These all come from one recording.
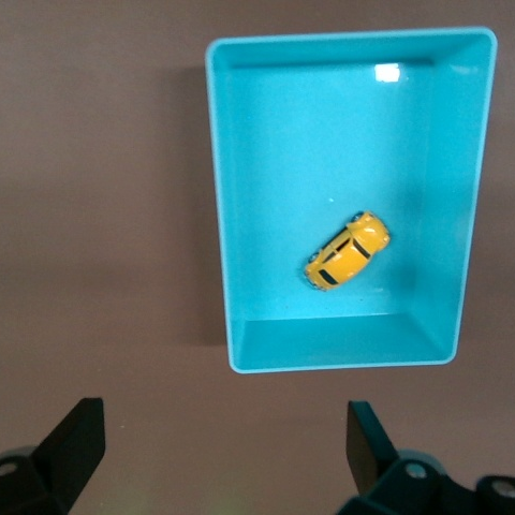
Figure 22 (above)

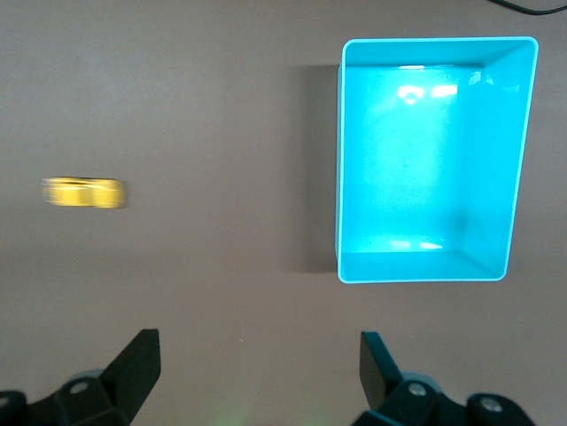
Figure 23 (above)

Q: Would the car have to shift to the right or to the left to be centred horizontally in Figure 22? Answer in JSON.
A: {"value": "left"}
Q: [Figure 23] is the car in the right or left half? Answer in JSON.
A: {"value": "left"}
